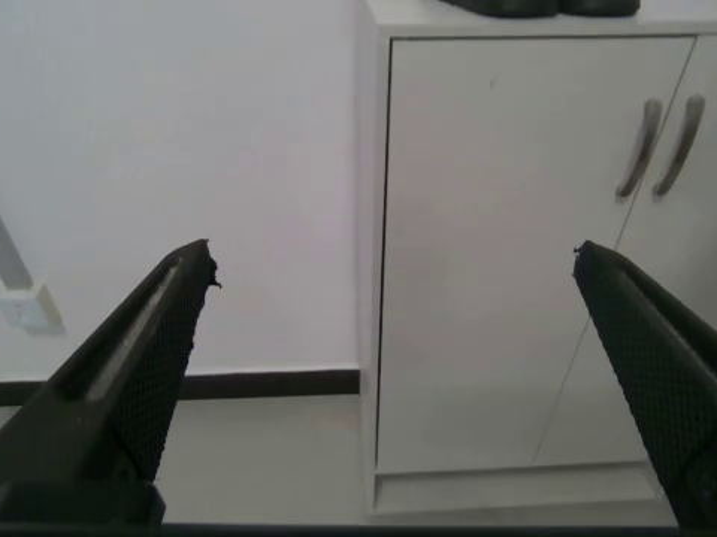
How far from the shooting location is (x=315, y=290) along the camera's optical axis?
0.813 metres

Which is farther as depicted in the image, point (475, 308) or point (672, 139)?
point (475, 308)

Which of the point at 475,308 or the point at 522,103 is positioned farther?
the point at 475,308

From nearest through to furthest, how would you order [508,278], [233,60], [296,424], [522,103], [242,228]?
[522,103] → [508,278] → [233,60] → [242,228] → [296,424]

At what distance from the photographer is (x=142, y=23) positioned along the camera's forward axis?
1.907ft

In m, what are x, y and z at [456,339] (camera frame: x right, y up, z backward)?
(0.109, -0.080, -0.548)

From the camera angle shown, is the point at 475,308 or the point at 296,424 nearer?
the point at 475,308

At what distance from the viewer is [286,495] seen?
0.810m

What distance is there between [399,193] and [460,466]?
1.580ft

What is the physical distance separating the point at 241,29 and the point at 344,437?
0.680 metres

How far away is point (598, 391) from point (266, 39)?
61.7cm

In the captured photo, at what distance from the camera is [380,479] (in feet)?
2.692

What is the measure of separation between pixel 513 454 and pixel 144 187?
66.4 centimetres

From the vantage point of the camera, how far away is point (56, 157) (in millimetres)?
661

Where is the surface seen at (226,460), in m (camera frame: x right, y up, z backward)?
(-0.235, -0.340, -0.850)

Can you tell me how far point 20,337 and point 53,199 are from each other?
298mm

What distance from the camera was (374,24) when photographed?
1.192 ft

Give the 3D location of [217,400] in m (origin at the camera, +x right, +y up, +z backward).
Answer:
(-0.274, -0.256, -0.931)

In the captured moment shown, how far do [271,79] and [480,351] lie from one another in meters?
0.429

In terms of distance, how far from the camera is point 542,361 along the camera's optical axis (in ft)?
1.919

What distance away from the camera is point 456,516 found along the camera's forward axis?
773 mm

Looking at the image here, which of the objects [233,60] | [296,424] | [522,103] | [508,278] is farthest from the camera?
[296,424]

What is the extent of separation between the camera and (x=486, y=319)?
0.534 m
